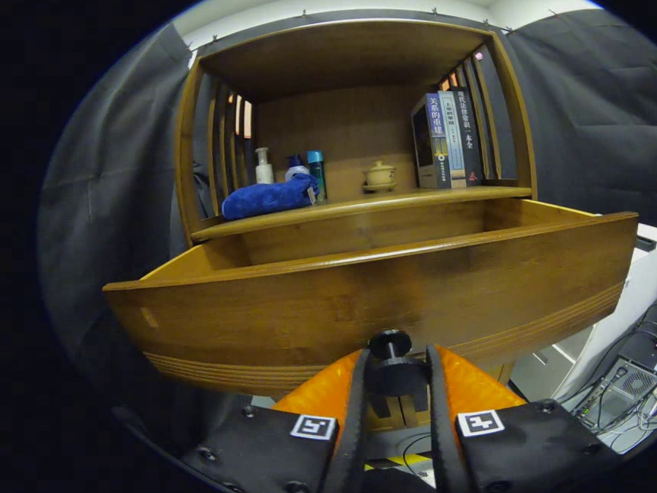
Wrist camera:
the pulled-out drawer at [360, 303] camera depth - 14 cm
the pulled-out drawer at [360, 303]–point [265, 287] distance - 6 cm
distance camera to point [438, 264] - 13 cm
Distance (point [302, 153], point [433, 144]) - 37 cm
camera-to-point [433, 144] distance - 44 cm
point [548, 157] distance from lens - 81 cm
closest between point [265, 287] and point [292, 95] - point [265, 287]
